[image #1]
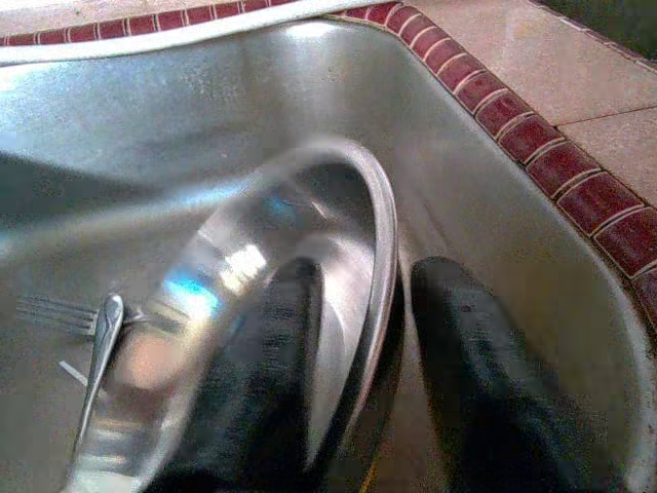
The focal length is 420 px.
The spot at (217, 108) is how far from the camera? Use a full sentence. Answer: The z-distance from the camera to the spot at (217, 108) is 298 millimeters.
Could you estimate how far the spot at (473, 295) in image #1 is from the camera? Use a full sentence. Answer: The spot at (473, 295) in image #1 is at a depth of 77 millimeters.
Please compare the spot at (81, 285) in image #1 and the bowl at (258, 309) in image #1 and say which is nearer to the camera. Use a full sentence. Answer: Looking at the spot at (81, 285) in image #1 and the bowl at (258, 309) in image #1, what sits nearer the lens is the bowl at (258, 309) in image #1.
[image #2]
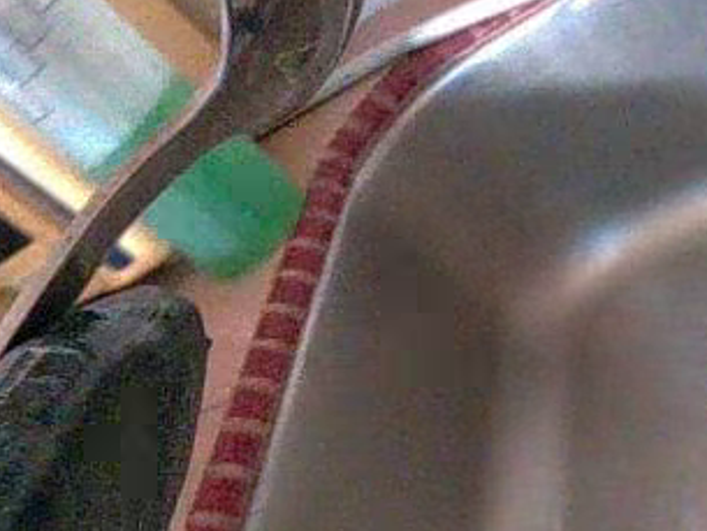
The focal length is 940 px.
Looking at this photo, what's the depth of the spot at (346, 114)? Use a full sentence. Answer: The spot at (346, 114) is at a depth of 462 millimeters.
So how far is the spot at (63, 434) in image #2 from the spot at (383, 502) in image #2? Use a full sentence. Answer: The vector from the spot at (63, 434) in image #2 to the spot at (383, 502) in image #2 has a length of 310 millimeters.
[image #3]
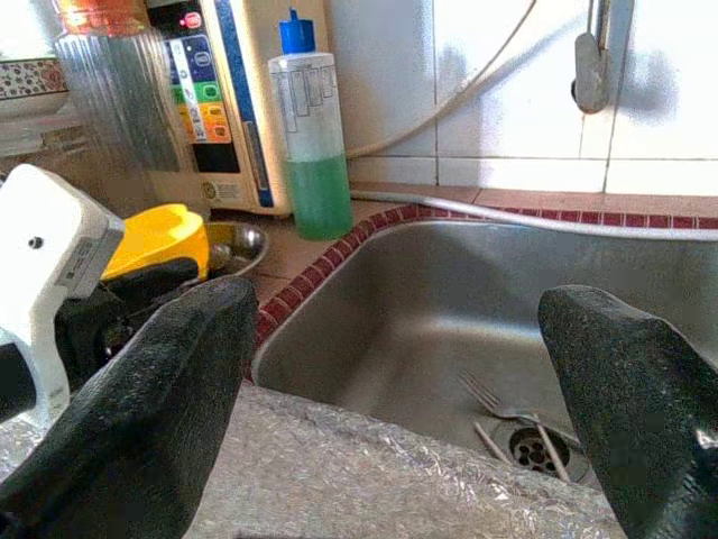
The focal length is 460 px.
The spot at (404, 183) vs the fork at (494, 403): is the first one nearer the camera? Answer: no
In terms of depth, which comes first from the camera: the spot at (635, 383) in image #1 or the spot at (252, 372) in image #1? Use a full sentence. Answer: Of the spot at (635, 383) in image #1 and the spot at (252, 372) in image #1, the lower depth value goes to the spot at (252, 372) in image #1.
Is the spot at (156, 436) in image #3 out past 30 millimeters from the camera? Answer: yes
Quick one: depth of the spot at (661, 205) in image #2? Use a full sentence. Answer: Seen from the camera, the spot at (661, 205) in image #2 lies at a depth of 450 millimeters.
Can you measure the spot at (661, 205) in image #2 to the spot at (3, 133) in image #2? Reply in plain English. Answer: Straight-line distance, the spot at (661, 205) in image #2 to the spot at (3, 133) in image #2: 303 millimeters.
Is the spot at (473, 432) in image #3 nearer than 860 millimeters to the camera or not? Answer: yes
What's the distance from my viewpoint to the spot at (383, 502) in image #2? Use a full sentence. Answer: The camera is separated from the spot at (383, 502) in image #2 by 368 millimeters.
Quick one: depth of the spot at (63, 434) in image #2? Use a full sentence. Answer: Relative to the camera, the spot at (63, 434) in image #2 sits at a depth of 71 millimeters.
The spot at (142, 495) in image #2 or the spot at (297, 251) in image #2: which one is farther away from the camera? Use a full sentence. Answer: From the camera's viewpoint, the farther of the spot at (142, 495) in image #2 and the spot at (297, 251) in image #2 is the spot at (297, 251) in image #2.
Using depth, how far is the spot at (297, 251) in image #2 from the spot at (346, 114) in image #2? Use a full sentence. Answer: The spot at (297, 251) in image #2 and the spot at (346, 114) in image #2 sit about 90 millimeters from each other.
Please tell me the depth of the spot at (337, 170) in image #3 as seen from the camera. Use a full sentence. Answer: The spot at (337, 170) in image #3 appears at a camera distance of 429 millimeters.
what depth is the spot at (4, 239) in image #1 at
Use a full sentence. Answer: The range from the camera to the spot at (4, 239) in image #1 is 318 millimeters.
